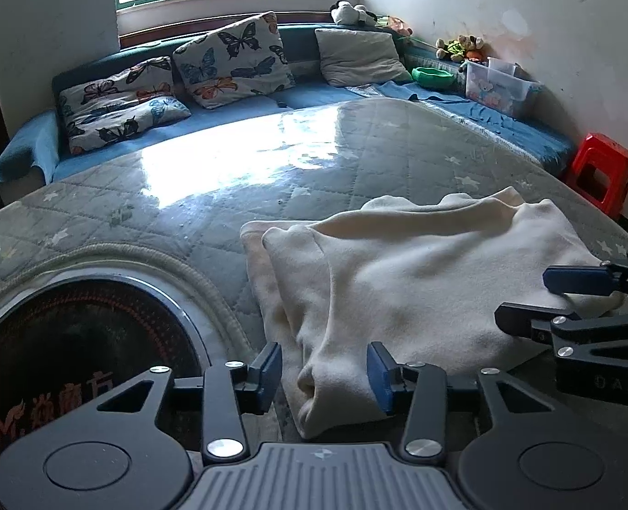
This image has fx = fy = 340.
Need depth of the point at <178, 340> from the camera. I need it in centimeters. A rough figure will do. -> 20
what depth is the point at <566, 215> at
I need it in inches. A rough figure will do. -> 12
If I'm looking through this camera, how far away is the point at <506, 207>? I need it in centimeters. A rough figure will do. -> 27
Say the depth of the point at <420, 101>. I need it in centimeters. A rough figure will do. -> 158
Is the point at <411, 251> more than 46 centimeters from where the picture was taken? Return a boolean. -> False
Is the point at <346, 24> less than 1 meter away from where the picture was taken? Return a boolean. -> False
